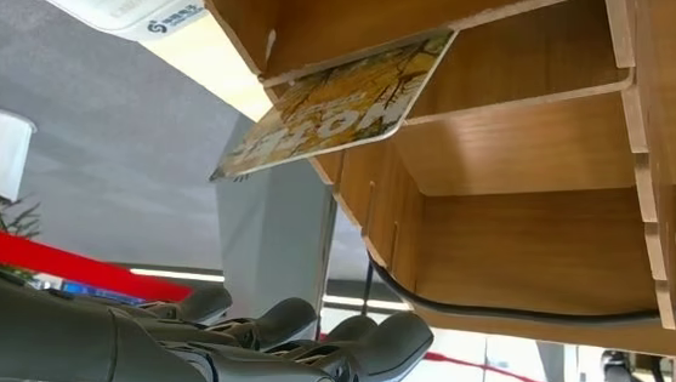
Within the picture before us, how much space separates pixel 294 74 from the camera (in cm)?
16.7

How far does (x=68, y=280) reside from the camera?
93.6 cm

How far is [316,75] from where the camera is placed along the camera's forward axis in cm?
16.4

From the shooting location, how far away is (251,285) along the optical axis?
112.1 cm

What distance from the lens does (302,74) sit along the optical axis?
0.544 ft

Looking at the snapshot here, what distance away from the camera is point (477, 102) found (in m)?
0.152
